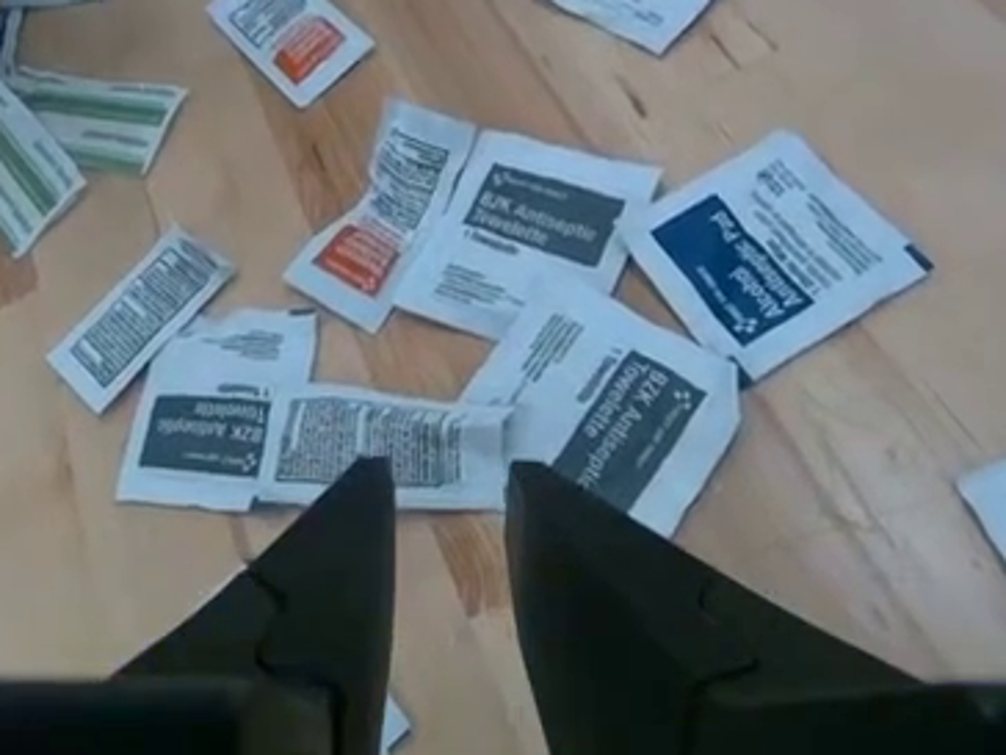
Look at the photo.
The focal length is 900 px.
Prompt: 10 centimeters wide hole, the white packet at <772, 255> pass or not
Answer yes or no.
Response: yes

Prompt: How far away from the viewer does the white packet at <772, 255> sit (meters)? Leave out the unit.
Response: 0.207

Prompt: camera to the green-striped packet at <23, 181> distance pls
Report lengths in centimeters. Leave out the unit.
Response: 30.4

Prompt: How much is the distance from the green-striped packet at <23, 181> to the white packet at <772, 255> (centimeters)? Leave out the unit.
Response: 23.4

